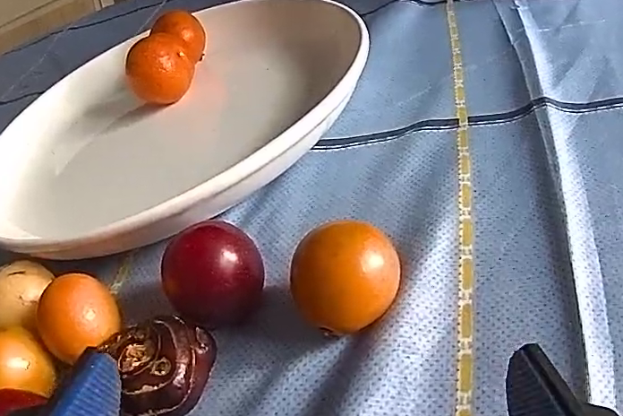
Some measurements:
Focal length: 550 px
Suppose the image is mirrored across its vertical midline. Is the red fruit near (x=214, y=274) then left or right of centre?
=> right
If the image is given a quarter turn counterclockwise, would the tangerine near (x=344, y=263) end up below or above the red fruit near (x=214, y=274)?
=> above
